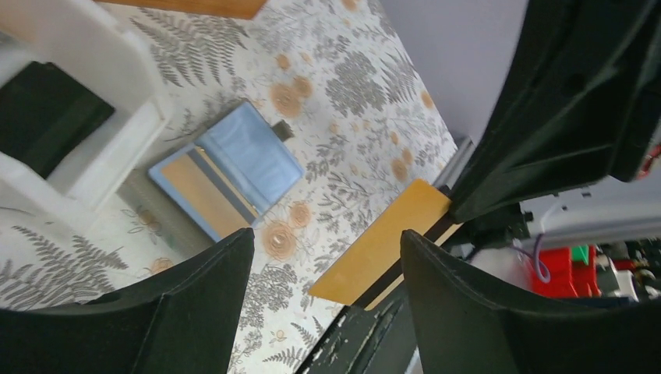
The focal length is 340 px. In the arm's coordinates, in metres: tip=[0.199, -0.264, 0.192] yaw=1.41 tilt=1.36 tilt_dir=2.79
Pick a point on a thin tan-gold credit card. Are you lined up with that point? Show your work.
Thin tan-gold credit card: pixel (363, 276)
Where the gripper would land if it went straight down: (182, 280)
Gap right in the picture ≈ 0.045 m
Gap up in the picture ≈ -0.011 m
Picture right, in the arm's axes = (cos(yaw), sin(yaw)) = (cos(1.41), sin(1.41)) = (0.160, 0.987)
Picture up, in the arm's axes = (-sin(yaw), cos(yaw)) = (-0.987, 0.160)
Move = gap right · picture right + gap up · picture up = 0.045 · (0.160, 0.987) + (-0.011) · (-0.987, 0.160) = (0.018, 0.043) m
Target = tip + move = (0.199, -0.264) + (0.018, 0.043) = (0.217, -0.221) m
Distance to move = √(0.018² + 0.043²) = 0.047 m
Lined up (within 0.02 m)? 0.047 ≥ 0.02, so no
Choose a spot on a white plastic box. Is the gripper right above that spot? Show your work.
White plastic box: pixel (65, 33)
Where the gripper would land if it went straight down: (182, 280)
Gap right in the picture ≈ -0.121 m
Gap up in the picture ≈ 0.146 m
Picture right, in the arm's axes = (cos(yaw), sin(yaw)) = (cos(1.41), sin(1.41)) = (0.160, 0.987)
Picture up, in the arm's axes = (-sin(yaw), cos(yaw)) = (-0.987, 0.160)
Move = gap right · picture right + gap up · picture up = -0.121 · (0.160, 0.987) + 0.146 · (-0.987, 0.160) = (-0.163, -0.096) m
Target = tip + move = (0.199, -0.264) + (-0.163, -0.096) = (0.036, -0.360) m
Distance to move = √((-0.163)² + (-0.096)²) = 0.189 m
Lined up (within 0.02 m)? 0.189 ≥ 0.02, so no
